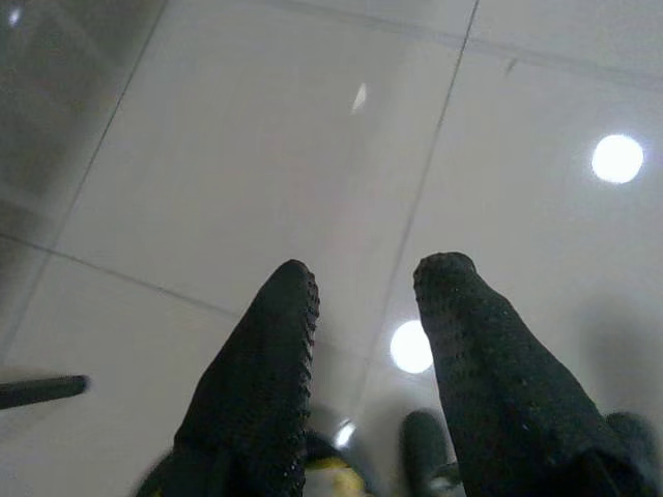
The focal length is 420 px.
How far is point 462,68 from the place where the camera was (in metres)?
0.756

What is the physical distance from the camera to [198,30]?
85.8cm

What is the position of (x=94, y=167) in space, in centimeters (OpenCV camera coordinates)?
(-45.9, -15.0, 81.8)

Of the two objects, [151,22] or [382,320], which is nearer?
[382,320]

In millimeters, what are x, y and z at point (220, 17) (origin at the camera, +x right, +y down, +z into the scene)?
(-229, -461, 860)

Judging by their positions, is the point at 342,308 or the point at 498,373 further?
the point at 342,308

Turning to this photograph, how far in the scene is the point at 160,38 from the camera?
2.824 feet

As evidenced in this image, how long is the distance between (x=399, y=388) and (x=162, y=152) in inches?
23.72

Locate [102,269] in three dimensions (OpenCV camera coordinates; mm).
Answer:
(-410, 43, 754)

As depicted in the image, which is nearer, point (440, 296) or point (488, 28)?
point (440, 296)

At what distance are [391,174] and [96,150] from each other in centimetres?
56.9

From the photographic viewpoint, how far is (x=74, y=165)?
82.5 cm

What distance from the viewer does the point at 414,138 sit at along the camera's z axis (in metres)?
0.735

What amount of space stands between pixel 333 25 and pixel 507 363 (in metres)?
0.883

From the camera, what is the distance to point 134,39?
865mm

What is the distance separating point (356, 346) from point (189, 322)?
10.87 inches

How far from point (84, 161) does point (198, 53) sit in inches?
12.08

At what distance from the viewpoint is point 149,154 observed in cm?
81.2

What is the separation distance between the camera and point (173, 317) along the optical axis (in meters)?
0.704

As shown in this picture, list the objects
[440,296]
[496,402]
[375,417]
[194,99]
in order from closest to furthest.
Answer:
[496,402], [440,296], [375,417], [194,99]

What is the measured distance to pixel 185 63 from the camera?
84.8 cm

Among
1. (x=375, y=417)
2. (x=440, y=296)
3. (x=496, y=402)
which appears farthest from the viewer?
(x=375, y=417)

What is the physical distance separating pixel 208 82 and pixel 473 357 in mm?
879
